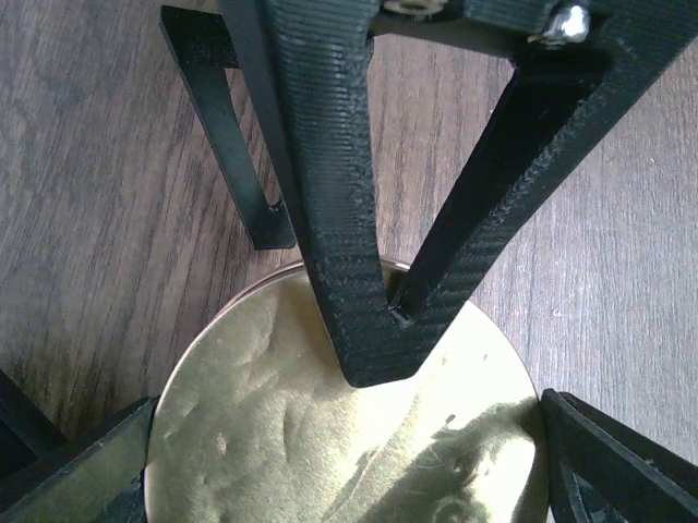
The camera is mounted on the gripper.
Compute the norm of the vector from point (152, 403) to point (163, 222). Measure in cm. Looks like 10.2 cm.
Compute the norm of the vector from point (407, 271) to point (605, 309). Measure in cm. Looks like 13.8 cm.
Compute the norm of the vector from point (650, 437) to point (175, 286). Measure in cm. Looks like 19.9 cm.
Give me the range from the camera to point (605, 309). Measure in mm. Somewhere near 178 mm.
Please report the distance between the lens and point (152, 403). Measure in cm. It's 8.5 cm away.
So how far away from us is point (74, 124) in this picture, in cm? 17.4 cm, roughly.
